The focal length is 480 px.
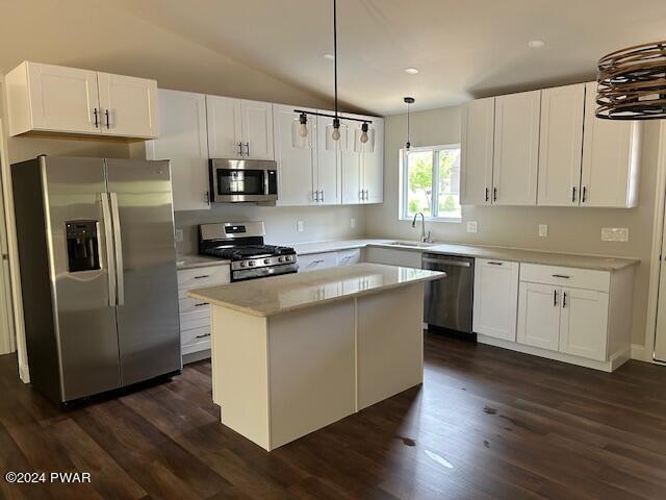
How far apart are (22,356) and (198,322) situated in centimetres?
146

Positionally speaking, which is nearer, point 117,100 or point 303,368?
point 303,368

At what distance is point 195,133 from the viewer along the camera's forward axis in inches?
178

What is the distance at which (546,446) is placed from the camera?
2955 mm

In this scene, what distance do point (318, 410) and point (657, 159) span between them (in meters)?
3.55

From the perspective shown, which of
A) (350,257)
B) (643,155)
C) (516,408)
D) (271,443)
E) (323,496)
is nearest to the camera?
(323,496)

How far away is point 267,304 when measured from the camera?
276 cm

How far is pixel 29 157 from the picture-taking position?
4.18m

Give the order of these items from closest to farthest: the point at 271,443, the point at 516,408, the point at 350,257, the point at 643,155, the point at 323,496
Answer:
the point at 323,496 < the point at 271,443 < the point at 516,408 < the point at 643,155 < the point at 350,257

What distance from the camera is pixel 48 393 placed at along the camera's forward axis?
12.1 ft

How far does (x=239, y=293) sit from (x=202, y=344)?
164cm

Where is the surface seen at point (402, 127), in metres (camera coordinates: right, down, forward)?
(0.89, -1.57, 6.17)

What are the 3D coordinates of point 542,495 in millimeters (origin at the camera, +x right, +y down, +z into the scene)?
(1075, 1257, 2471)

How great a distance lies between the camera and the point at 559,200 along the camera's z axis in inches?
176

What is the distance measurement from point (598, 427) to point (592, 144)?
2388 mm

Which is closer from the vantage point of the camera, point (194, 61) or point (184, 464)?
point (184, 464)

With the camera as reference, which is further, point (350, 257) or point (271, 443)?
point (350, 257)

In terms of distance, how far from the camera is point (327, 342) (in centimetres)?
320

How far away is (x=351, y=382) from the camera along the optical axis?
339cm

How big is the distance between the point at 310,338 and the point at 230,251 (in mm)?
1975

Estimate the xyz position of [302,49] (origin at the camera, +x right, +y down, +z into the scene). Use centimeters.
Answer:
(-29, -190, 458)

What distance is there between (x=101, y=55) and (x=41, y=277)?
2.00 metres

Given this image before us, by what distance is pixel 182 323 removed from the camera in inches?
170
